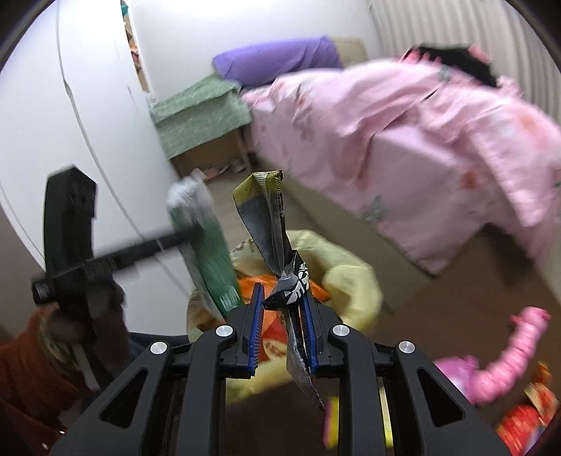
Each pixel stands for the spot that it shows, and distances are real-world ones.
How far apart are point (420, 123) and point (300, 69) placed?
168.9 cm

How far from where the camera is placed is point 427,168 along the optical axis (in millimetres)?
308

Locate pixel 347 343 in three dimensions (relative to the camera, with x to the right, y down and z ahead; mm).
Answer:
(24, 38, 68)

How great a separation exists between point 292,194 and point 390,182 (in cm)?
82.7

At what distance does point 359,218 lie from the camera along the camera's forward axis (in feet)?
2.016

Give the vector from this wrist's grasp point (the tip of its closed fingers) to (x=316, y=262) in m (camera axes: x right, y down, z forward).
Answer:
(0.047, -0.001, 0.160)

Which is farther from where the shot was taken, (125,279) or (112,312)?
(125,279)

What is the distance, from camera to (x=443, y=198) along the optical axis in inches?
11.64

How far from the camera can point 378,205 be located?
0.496 metres

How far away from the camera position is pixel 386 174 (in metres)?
0.422

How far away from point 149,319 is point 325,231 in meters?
0.767

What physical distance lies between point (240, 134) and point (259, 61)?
686 mm

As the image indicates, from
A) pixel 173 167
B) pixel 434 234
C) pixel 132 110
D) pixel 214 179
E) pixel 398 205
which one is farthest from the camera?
pixel 214 179

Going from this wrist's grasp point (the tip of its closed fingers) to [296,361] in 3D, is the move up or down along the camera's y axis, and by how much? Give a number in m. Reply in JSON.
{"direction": "down", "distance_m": 0.023}

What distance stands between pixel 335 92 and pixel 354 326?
0.479 m

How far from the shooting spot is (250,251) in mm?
315

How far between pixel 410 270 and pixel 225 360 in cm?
51.7

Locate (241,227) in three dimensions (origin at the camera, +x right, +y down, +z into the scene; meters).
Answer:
(-0.224, -0.047, 1.206)

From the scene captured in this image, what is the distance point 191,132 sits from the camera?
134.5 cm

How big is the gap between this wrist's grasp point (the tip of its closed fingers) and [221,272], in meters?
0.082

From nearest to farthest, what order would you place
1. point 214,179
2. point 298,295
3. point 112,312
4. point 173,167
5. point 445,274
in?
point 298,295 < point 112,312 < point 445,274 < point 173,167 < point 214,179

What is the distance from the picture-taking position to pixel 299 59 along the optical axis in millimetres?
1422

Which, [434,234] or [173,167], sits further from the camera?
[173,167]

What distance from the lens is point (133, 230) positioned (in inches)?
23.46

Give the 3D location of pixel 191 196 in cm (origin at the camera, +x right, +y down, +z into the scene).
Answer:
(-7.3, -3.3, 16.5)

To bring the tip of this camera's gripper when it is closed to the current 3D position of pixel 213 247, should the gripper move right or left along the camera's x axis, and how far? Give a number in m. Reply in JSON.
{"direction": "left", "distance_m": 0.060}

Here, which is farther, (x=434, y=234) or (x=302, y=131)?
(x=302, y=131)
